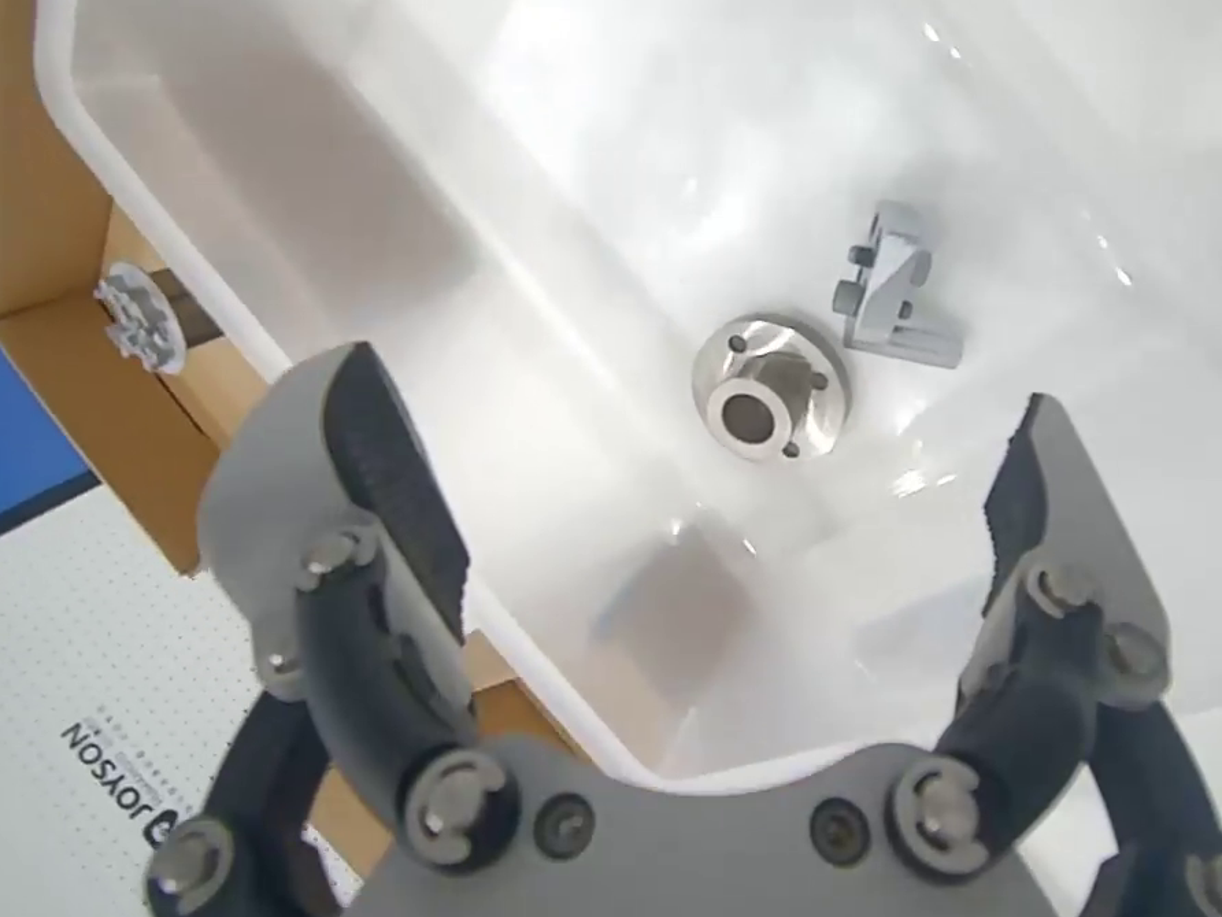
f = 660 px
Would you mind estimating how wide the round metal flange at (769, 385) is?
Options: 5 centimetres | 8 centimetres
Answer: 5 centimetres
How far off is the small grey bracket at (900, 287) from whoever took this picture?
Options: 2 centimetres | 8 centimetres | 4 centimetres | 18 centimetres
Answer: 18 centimetres
What distance is the round metal flange at (769, 385) from the camera at?
Options: 11 centimetres | 21 centimetres | 6 centimetres
Answer: 21 centimetres
